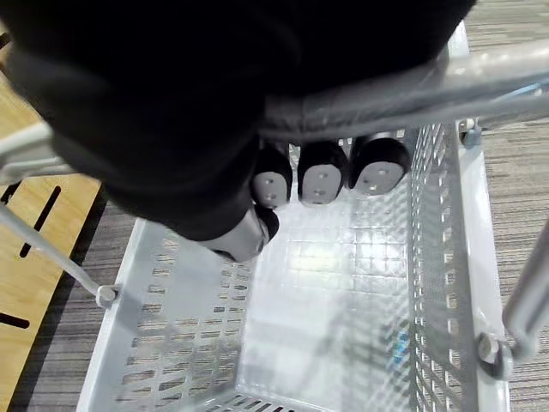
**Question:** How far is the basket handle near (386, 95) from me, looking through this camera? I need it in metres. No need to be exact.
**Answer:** roughly 0.06m

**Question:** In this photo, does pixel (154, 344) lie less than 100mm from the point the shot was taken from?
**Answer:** no

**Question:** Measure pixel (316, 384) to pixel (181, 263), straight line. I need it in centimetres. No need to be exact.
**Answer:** roughly 21cm

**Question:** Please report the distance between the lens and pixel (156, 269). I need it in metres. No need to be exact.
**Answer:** roughly 0.22m

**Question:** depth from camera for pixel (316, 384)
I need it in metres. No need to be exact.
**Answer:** roughly 0.30m

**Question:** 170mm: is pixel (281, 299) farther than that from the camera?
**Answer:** yes

